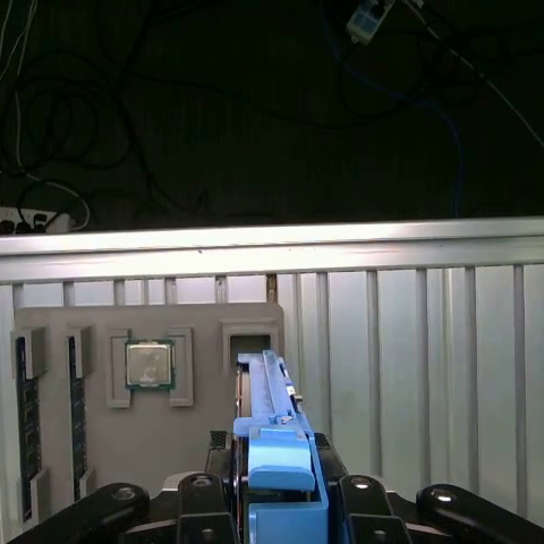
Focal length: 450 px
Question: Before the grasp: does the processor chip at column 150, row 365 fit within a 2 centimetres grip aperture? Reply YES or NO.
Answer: NO

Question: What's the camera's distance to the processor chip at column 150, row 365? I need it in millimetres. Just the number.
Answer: 333

